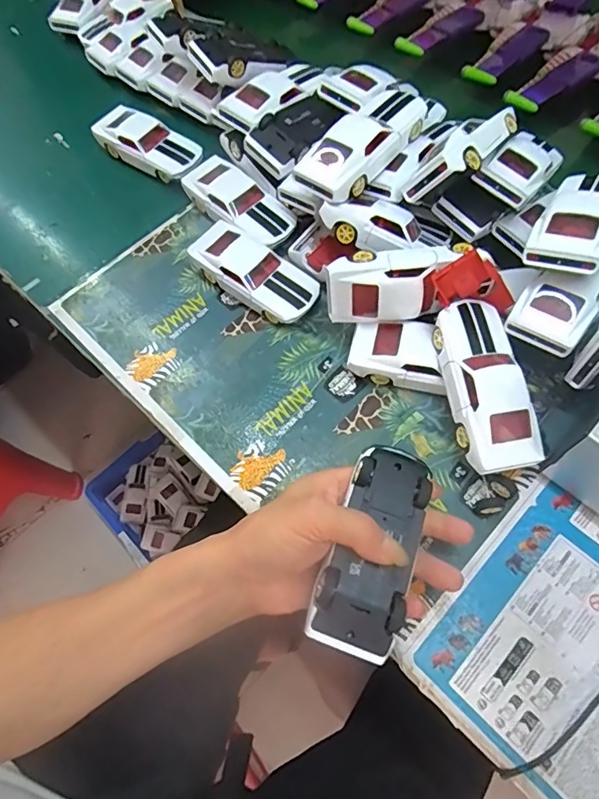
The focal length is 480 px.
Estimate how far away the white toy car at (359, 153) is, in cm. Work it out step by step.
Opposite edges: (413, 93), (312, 194)
Actual span ≈ 12.2 cm
Span in pixels = √((413 - 312)² + (194 - 93)²) = 143 px
Depth = focal length · actual span / span in pixels = 480 · 12.2 / 143 = 41.0 cm
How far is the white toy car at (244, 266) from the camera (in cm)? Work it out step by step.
Opposite edges: (198, 238), (308, 312)
Actual span ≈ 12.2 cm
Span in pixels = √((308 - 198)² + (312 - 238)²) = 133 px
Depth = focal length · actual span / span in pixels = 480 · 12.2 / 133 = 44.0 cm
